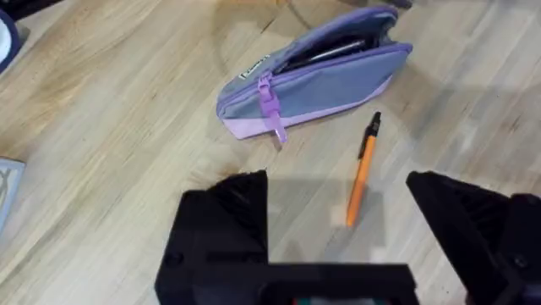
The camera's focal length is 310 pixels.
<question>I'd like to know which is nearer the camera: the orange pen @ 363,170 or the bag @ 314,75.</question>
<answer>the bag</answer>
<question>what is distance of the point at 372,75 to the camera</question>
<answer>0.339 meters</answer>
<question>depth of the point at 303,96</question>
<answer>0.326 meters</answer>
